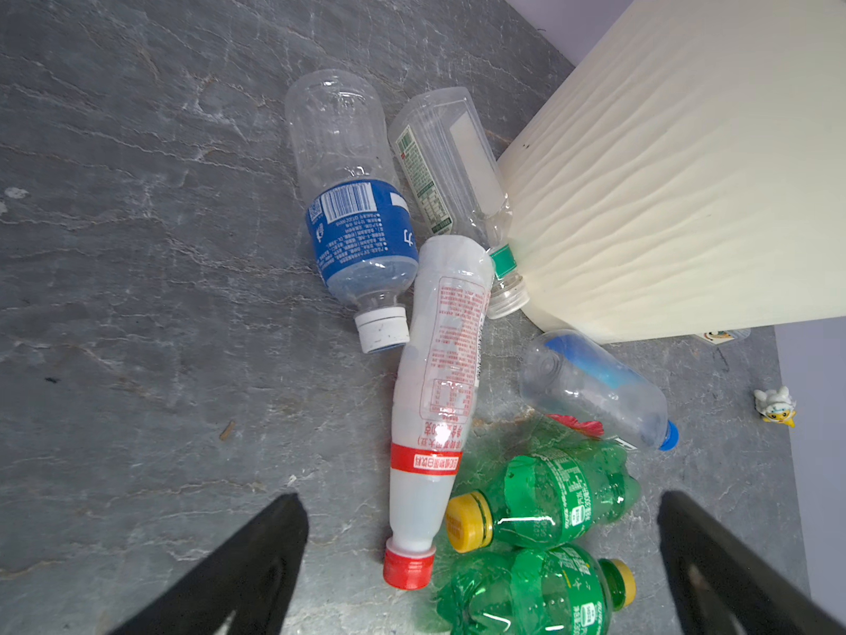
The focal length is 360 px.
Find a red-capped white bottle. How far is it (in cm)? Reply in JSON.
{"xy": [438, 385], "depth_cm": 22.0}
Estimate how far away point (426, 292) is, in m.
0.234
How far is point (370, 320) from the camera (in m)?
0.213
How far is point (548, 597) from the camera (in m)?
0.226
